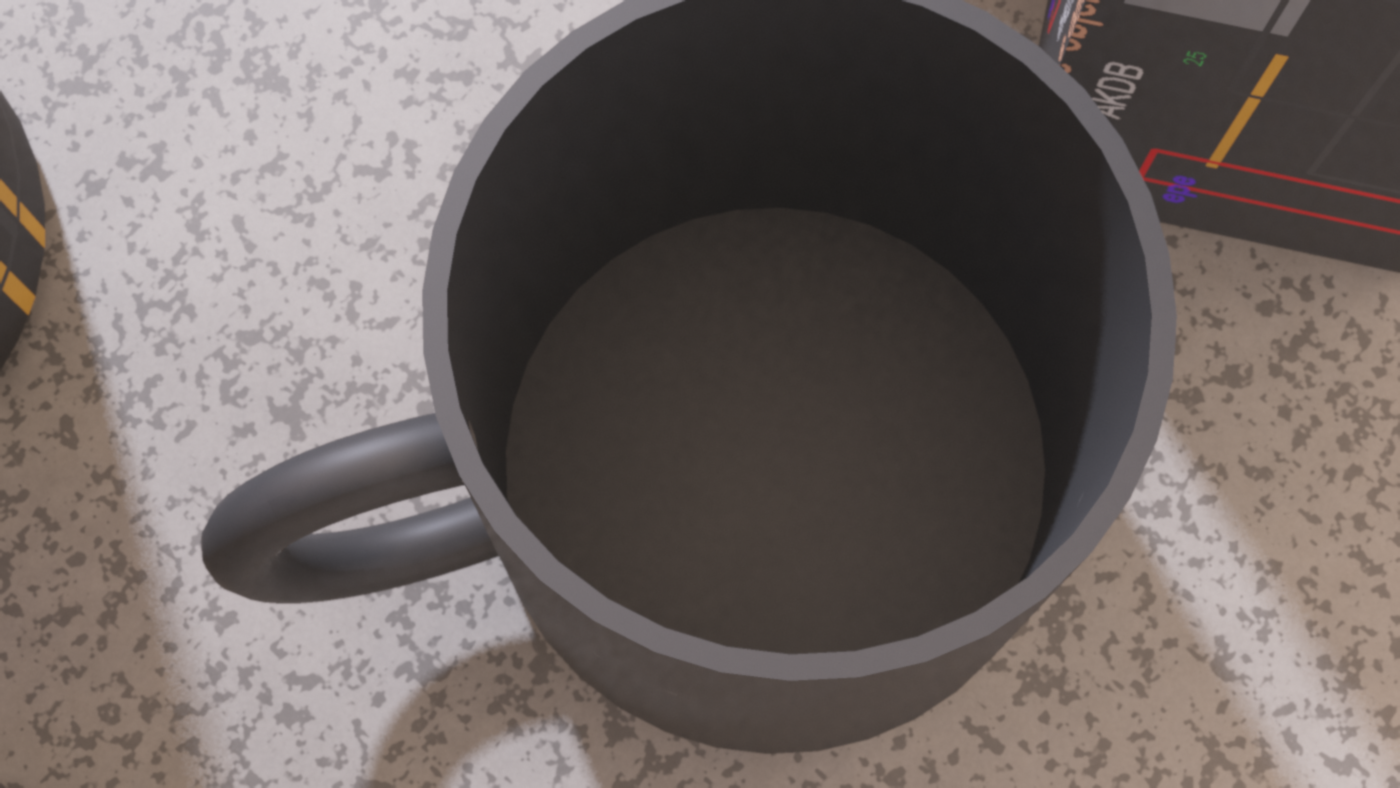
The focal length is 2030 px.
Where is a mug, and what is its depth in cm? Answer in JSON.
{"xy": [761, 366], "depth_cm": 32.6}
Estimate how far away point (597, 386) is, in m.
0.325
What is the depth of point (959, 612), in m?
0.315
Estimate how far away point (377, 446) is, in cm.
25.1
